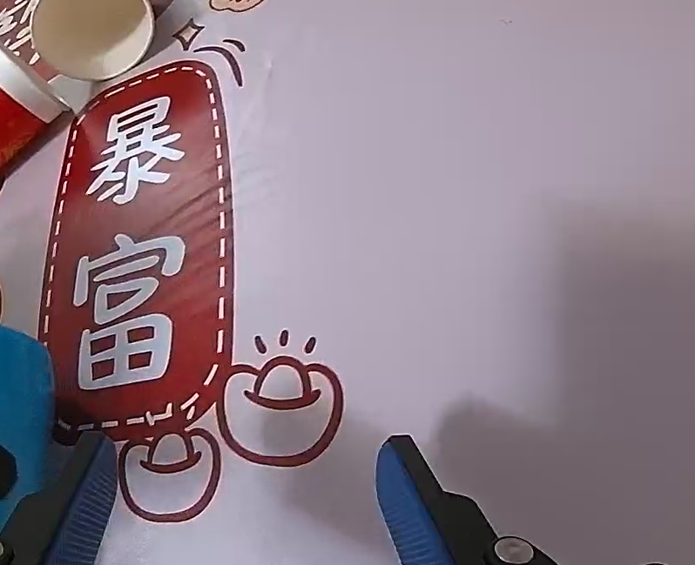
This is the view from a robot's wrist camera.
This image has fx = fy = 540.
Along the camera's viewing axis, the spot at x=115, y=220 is 225 millimetres out.
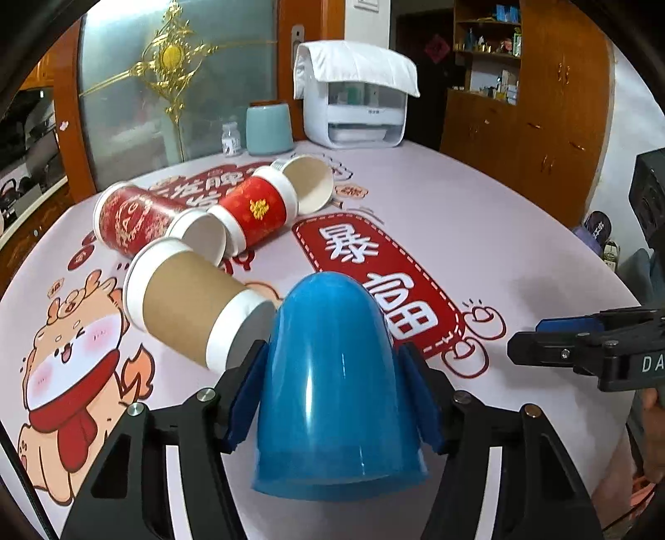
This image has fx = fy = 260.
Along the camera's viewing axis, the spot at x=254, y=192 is 221 millimetres out.
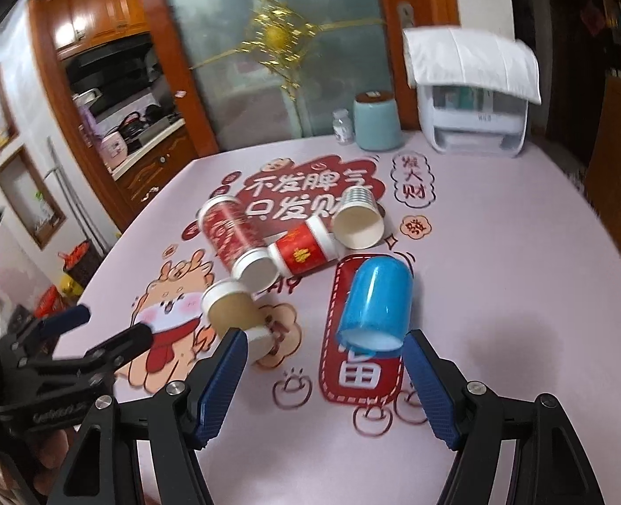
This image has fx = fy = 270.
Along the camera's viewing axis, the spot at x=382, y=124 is 547 millimetres out.
